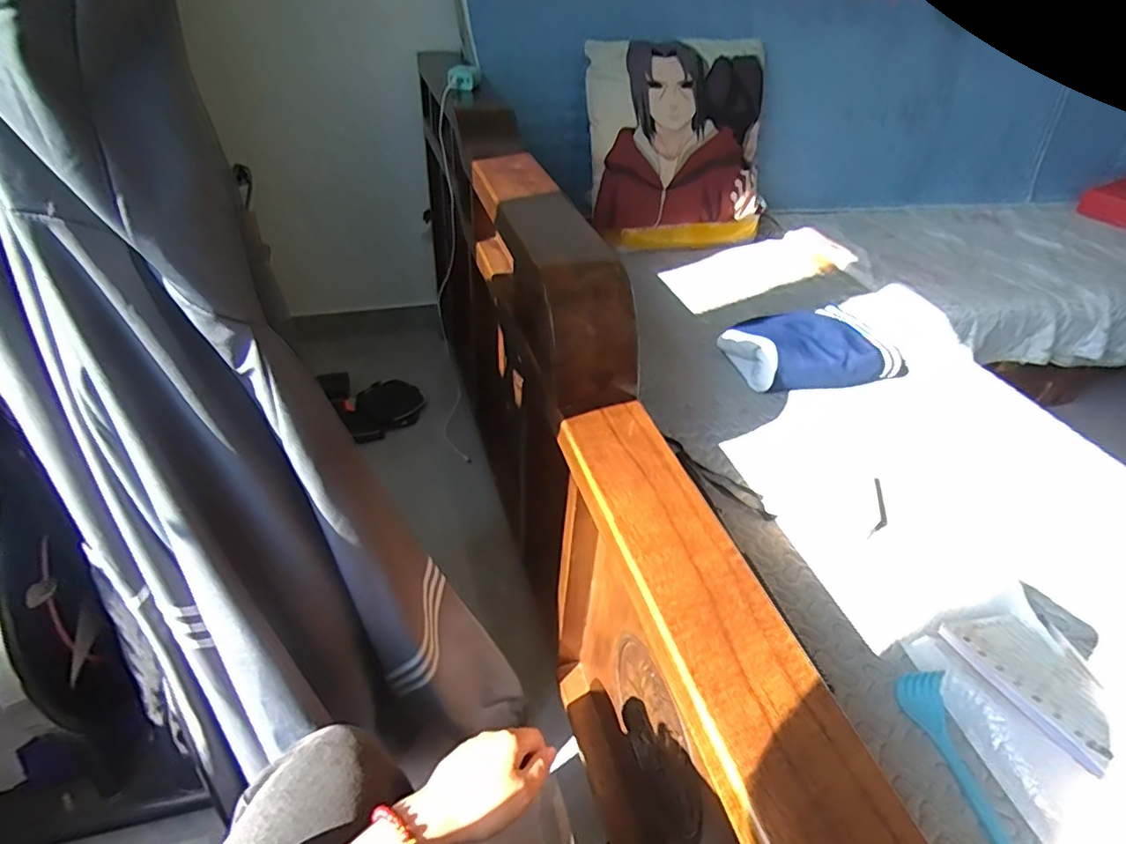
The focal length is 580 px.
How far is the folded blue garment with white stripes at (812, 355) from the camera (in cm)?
99.9
